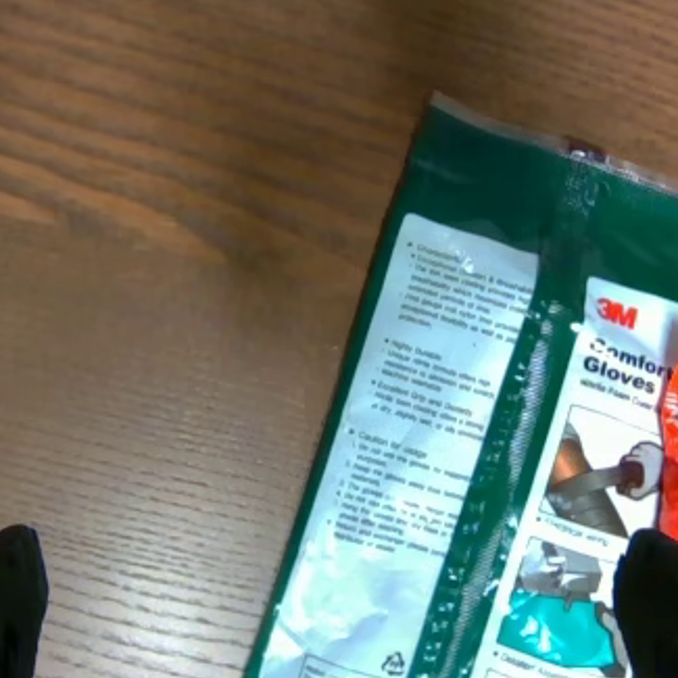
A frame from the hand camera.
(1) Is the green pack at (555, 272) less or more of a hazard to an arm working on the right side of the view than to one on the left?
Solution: More
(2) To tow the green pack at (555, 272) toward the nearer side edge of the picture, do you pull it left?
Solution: No
